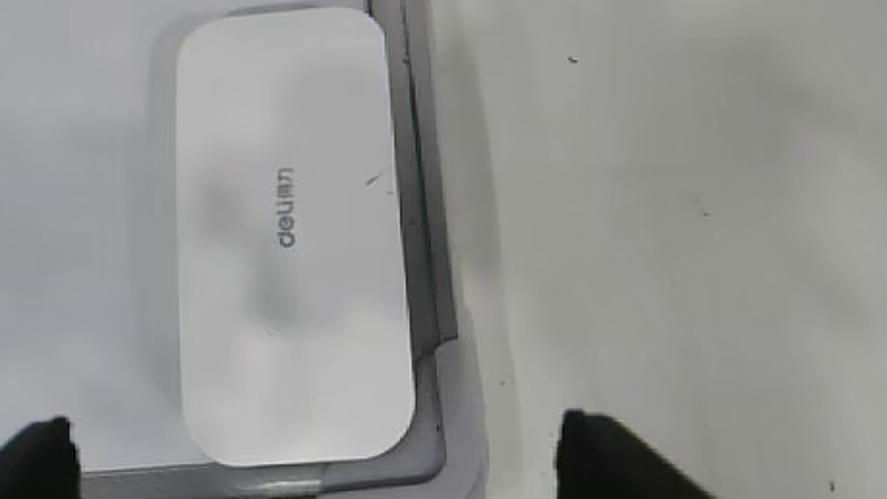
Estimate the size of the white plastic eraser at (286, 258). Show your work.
Real size ~ 12.9 cm
Opposite edges: (267, 14), (303, 461)
Apparent size = sqrt((303 - 267)**2 + (461 - 14)**2) = 448 px
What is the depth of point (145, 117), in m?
0.30
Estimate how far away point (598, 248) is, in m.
0.28
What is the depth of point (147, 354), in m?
0.28
